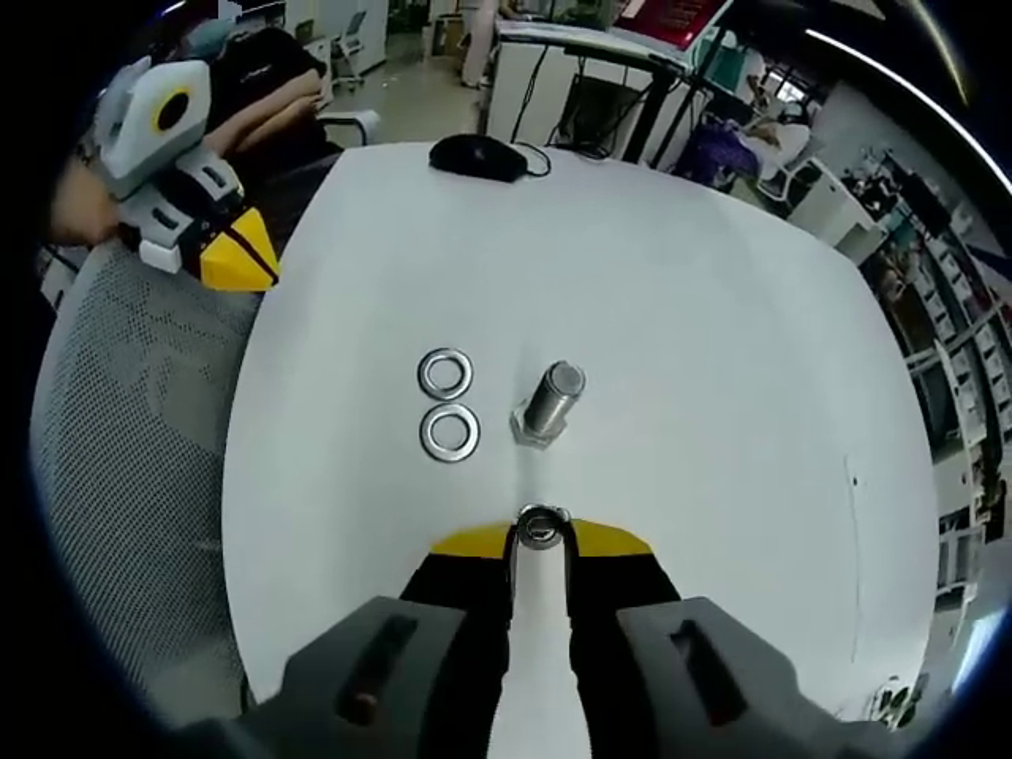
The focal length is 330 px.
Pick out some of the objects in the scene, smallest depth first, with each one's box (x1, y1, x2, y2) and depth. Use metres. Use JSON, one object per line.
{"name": "silver metal bolt", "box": [511, 361, 587, 449], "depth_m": 0.175}
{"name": "silver metal washer", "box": [421, 403, 481, 463], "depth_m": 0.200}
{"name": "silver metal washer", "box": [417, 348, 473, 402], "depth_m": 0.204}
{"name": "black computer mouse", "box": [430, 134, 528, 182], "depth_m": 0.297}

